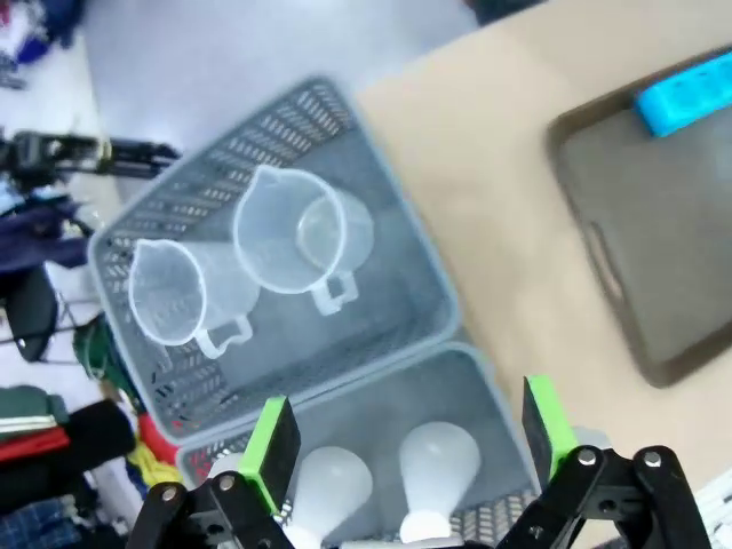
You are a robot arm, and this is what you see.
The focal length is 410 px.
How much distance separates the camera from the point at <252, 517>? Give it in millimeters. Depth: 84 mm.
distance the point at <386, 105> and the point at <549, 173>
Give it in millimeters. Best guess: 179 mm.
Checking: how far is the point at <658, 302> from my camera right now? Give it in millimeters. Roughly 350 mm.
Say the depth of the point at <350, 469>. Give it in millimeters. I'd say 419 mm.
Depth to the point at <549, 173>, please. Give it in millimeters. That's 371 mm.
